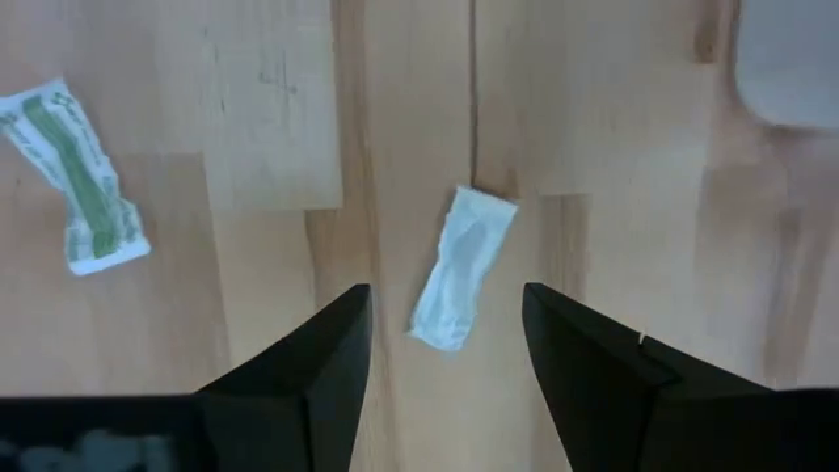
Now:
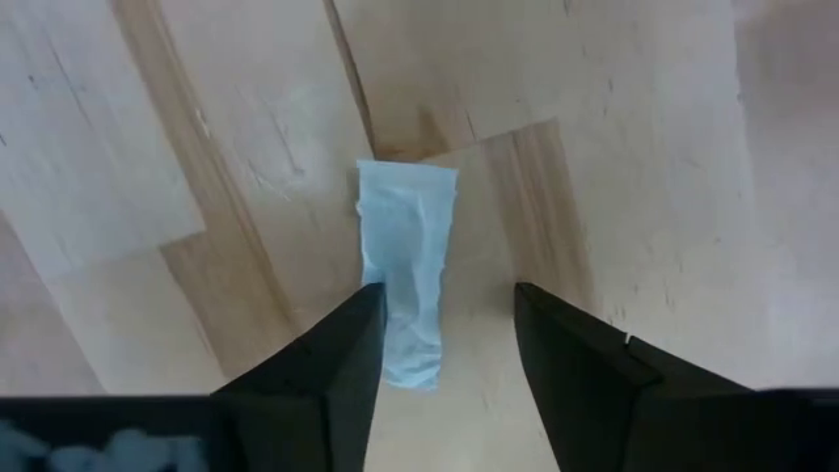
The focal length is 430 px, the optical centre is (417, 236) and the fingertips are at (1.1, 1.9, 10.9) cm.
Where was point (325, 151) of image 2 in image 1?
[439, 174]
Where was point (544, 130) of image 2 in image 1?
[581, 200]
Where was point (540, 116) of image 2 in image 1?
[581, 190]
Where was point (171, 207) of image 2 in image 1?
[322, 186]
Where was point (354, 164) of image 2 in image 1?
[455, 187]
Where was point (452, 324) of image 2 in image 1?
[483, 308]
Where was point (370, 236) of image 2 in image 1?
[447, 237]
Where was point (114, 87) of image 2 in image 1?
[315, 98]
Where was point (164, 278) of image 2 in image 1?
[299, 233]
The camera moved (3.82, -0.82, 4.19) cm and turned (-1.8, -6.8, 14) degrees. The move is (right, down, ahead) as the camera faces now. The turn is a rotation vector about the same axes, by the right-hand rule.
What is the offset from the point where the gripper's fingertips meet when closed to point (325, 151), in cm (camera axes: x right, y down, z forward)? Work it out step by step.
In image 1: (439, 174)
Lens distortion: small
With the camera's turn undone = (439, 174) rotated by (1.8, 6.8, -14) degrees = (473, 150)
Shift in x = 473 − 325 = 148 px
Pixels from centre = 473 − 417 = 56 px
Depth = (focal length × move right − pixels from centre × move ahead) ÷ shift = (430 × 3.82 − 56 × 4.19) ÷ 148 = (1642.6 − 234.64) ÷ 148 = 1407.96 ÷ 148 = 9.5 cm
Right of the camera = (x − centre x) × depth ÷ focal length = (325 − 417) × 9.5 ÷ 430 = -2.0 cm
Down from the camera = (y − centre y) × depth ÷ focal length = (151 − 236) × 9.5 ÷ 430 = -1.9 cm
From the fingertips = (right, down, depth) − fingertips = (-2.0, -1.9, 9.5) − (1.1, 1.9, 10.9) = (-3.1, -3.8, -1.4) cm
If I closed now, would that point be between the fingertips? no
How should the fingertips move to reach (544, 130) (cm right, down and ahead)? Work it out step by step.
In image 1: (581, 200)
Lens distortion: small
With the camera's turn undone = (581, 200) rotated by (1.8, 6.8, -14) degrees = (627, 137)
Shift in x = 627 − 544 = 83 px
Pixels from centre = 627 − 417 = 210 px
Depth = (focal length × move right − pixels from centre × move ahead) ÷ shift = (430 × 3.82 − 210 × 4.19) ÷ 83 = (1642.6 − 879.9) ÷ 83 = 762.7 ÷ 83 = 9.2 cm
Right of the camera = (x − centre x) × depth ÷ focal length = (544 − 417) × 9.2 ÷ 430 = 2.7 cm
Down from the camera = (y − centre y) × depth ÷ focal length = (130 − 236) × 9.2 ÷ 430 = -2.3 cm
From the fingertips = (right, down, depth) − fingertips = (2.7, -2.3, 9.2) − (1.1, 1.9, 10.9) = (1.6, -4.2, -1.7) cm
If I closed now, would that point be between the fingertips? no
